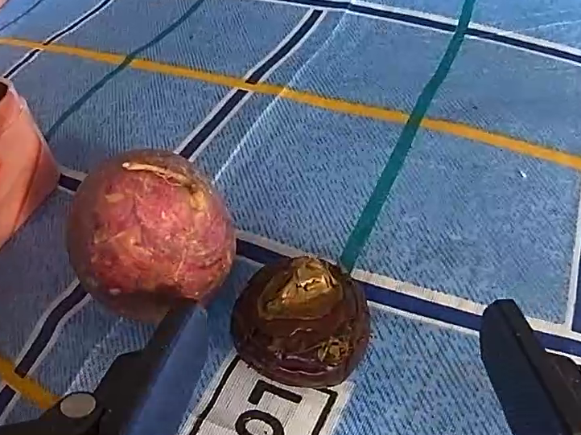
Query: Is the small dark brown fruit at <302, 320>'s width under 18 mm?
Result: no
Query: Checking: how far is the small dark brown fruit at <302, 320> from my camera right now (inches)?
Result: approx. 5 in
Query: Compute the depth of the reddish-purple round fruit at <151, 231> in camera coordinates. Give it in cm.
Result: approx. 12 cm
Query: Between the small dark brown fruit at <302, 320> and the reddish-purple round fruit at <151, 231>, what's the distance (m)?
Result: approx. 0.04 m
